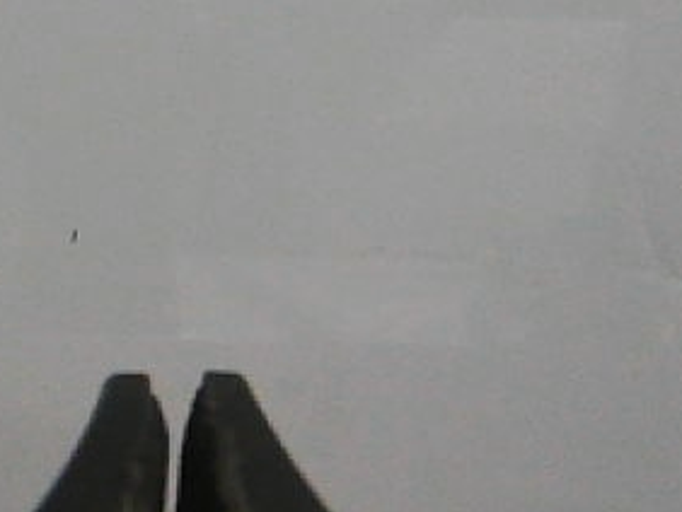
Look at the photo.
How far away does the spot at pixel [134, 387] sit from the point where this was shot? 11.1 cm
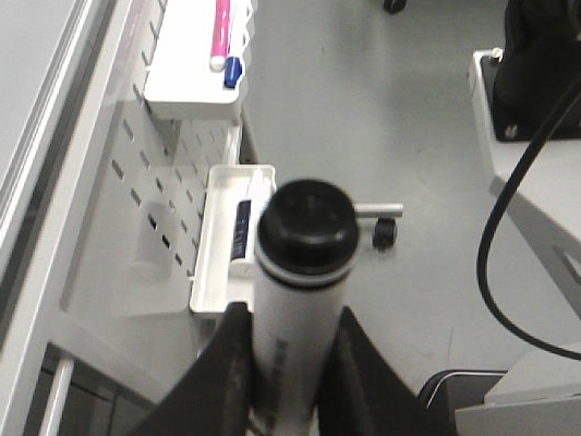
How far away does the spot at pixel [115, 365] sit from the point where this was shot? 38.8 cm
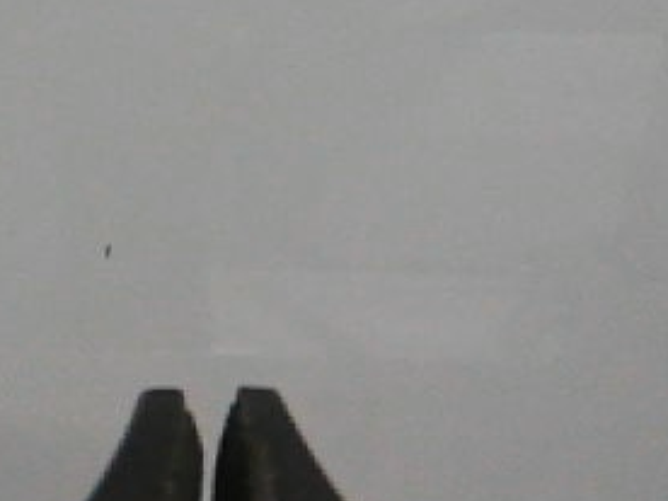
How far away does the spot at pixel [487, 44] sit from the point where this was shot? 23.7 cm
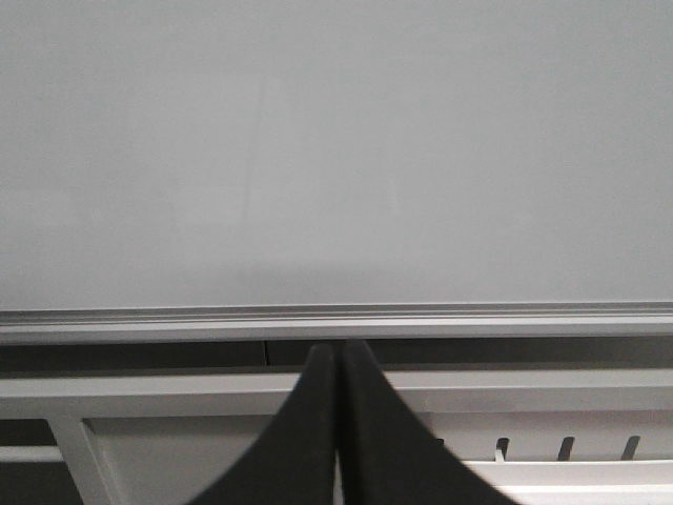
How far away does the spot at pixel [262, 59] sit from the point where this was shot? 20.4 cm
